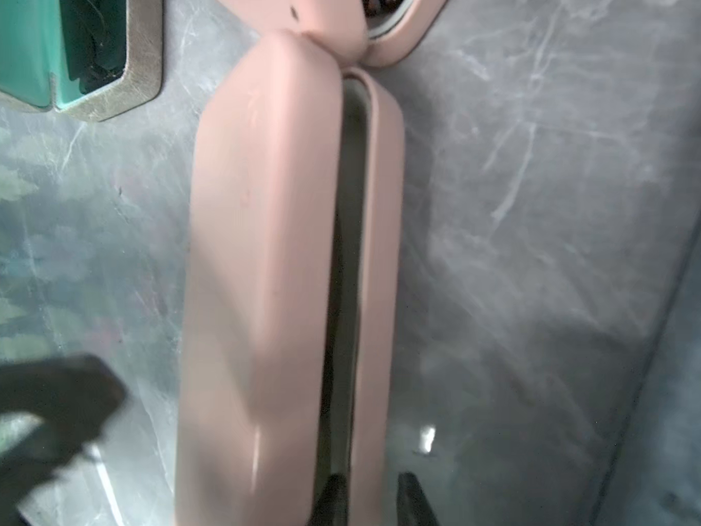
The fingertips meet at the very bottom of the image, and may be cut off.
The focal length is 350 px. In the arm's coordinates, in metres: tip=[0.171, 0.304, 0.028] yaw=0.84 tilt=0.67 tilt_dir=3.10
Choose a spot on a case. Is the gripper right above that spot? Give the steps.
Case: at (300, 135)
Where the gripper would land: (357, 495)
Gap right in the picture ≈ -0.001 m
Gap up in the picture ≈ 0.084 m
Picture right, in the arm's axes = (cos(yaw), sin(yaw)) = (cos(0.84), sin(0.84)) = (0.667, 0.745)
Picture up, in the arm's axes = (-sin(yaw), cos(yaw)) = (-0.745, 0.667)
Move = gap right · picture right + gap up · picture up = -0.001 · (0.667, 0.745) + 0.084 · (-0.745, 0.667) = (-0.063, 0.055) m
Target = tip + move = (0.171, 0.304) + (-0.063, 0.055) = (0.108, 0.359) m
Length of the move = √((-0.063)² + 0.055²) = 0.084 m
Lined up (within 0.02 m)? 0.084 ≥ 0.02, so no
